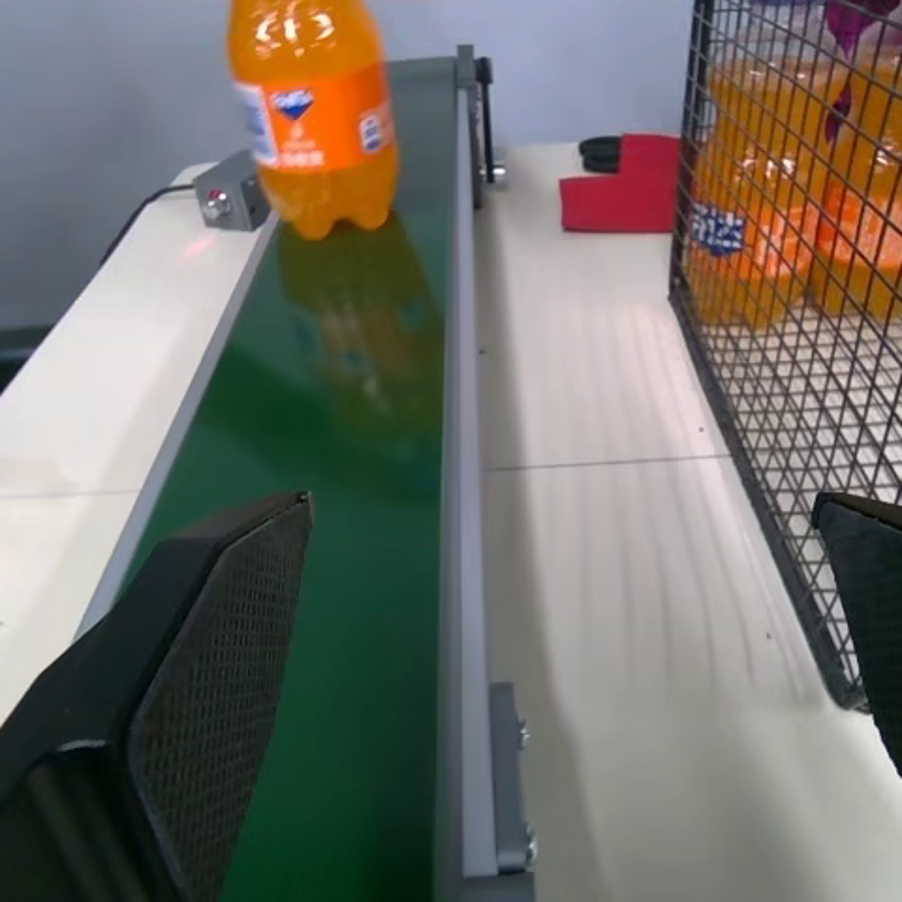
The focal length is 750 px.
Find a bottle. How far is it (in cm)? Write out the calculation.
Location: (312, 113)
Endpoints: (250, 123), (389, 99)
Size in pixels = √((389 − 250)² + (123 − 99)²) = 141 px
Physical size ≈ 6.3 cm
Depth = focal length × physical size / size in pixels = 750 × 6.3 / 141 = 33.5 cm
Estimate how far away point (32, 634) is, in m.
0.278
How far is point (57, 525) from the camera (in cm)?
32.5
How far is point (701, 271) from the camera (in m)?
0.379
